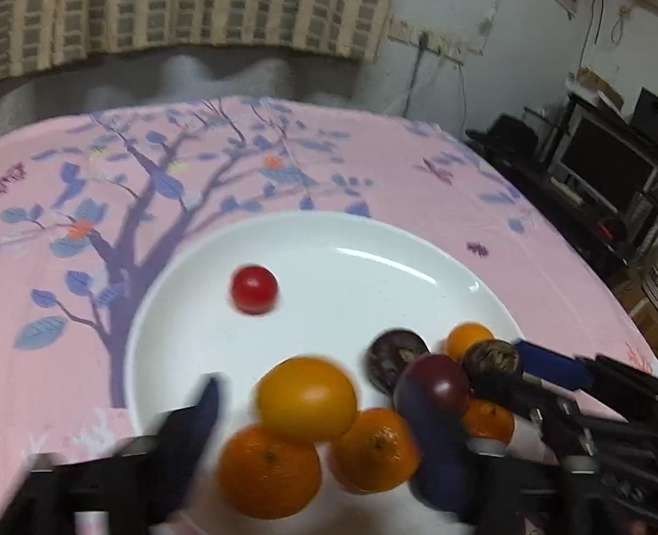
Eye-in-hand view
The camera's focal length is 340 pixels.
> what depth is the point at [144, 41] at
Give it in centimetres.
about 59.5 centimetres
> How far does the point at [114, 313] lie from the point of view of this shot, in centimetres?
about 19.3 centimetres
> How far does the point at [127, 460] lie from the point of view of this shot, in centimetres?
about 6.1 centimetres
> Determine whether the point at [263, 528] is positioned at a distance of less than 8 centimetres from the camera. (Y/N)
N
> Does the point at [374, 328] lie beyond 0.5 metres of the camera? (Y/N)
N
